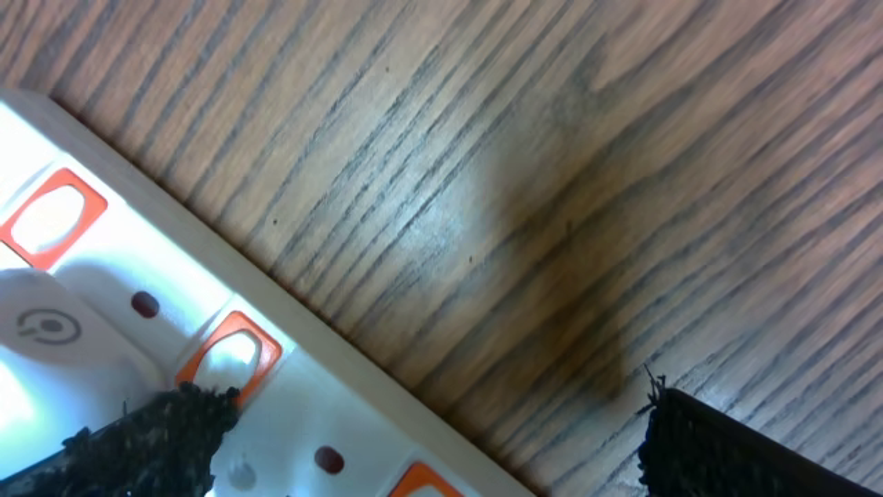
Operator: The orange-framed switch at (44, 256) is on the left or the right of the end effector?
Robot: left
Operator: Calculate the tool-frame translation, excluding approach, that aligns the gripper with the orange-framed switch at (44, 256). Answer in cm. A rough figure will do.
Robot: 9 left, 3 up
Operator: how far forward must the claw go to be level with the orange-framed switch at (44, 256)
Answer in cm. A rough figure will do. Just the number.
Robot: 2
